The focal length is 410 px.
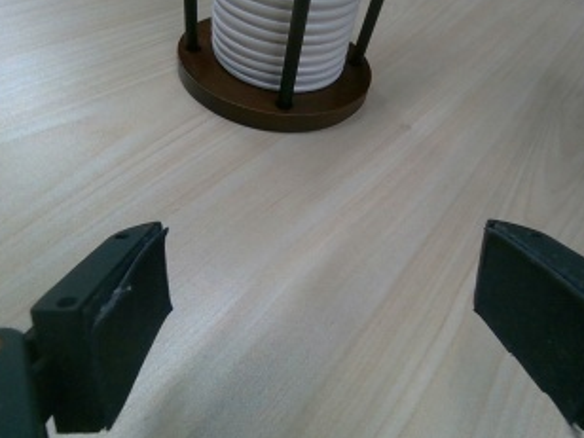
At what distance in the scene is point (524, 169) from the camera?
225mm

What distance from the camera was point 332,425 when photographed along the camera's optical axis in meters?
0.122

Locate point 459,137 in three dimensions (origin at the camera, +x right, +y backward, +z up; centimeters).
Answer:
(9.4, -23.2, 4.6)

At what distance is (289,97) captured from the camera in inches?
7.67

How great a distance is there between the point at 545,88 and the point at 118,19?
0.290 meters

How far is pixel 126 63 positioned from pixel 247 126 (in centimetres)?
7.7

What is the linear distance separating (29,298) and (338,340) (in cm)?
10.1

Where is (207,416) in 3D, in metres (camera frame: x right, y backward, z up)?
(-0.024, -0.117, -0.057)

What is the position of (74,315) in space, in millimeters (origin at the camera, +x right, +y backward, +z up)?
(-32, -60, -14)

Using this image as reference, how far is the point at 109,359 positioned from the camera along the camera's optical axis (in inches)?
2.61

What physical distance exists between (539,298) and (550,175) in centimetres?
18.5

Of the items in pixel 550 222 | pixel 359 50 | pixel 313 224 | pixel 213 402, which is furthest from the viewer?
pixel 359 50

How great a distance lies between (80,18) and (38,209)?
0.481 feet

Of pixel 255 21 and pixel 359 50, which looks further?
pixel 359 50

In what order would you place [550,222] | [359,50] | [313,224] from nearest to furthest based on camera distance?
1. [313,224]
2. [550,222]
3. [359,50]

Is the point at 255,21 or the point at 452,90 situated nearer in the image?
the point at 255,21

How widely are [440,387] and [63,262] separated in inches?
5.26

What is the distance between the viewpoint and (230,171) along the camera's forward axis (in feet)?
0.593

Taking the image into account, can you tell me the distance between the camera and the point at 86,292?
64mm

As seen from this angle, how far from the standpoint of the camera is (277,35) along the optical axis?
18.4cm

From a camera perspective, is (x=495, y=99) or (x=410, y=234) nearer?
(x=410, y=234)

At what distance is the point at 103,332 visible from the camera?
2.54 inches

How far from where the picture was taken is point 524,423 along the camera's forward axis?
0.134m
